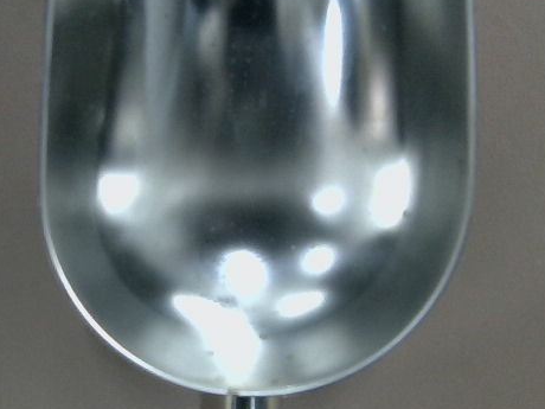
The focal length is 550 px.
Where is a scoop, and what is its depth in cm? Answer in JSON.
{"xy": [258, 141], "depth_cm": 15.5}
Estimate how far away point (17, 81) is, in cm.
16.2
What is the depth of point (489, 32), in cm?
15.8
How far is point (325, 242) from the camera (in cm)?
15.3
